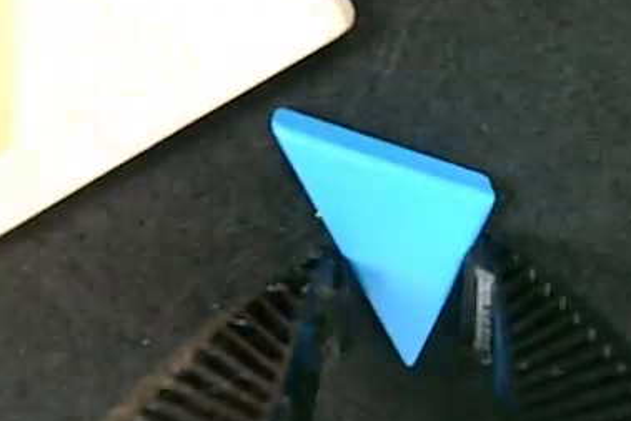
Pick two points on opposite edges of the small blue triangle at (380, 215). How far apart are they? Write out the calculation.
Actual span ≈ 2.4 cm
Edges: (335, 242), (463, 168)
Span in pixels = √((463 - 335)² + (242 - 168)²) = 148 px
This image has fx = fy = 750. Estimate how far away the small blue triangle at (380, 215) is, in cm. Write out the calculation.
Depth = focal length × actual span / span in pixels = 750 × 2.4 / 148 = 12.2 cm
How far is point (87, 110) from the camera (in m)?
0.111
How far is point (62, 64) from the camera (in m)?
0.109
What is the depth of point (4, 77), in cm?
10.9
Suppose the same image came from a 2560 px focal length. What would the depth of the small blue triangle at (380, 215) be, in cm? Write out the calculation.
Depth = focal length × actual span / span in pixels = 2560 × 2.4 / 148 = 41.5 cm
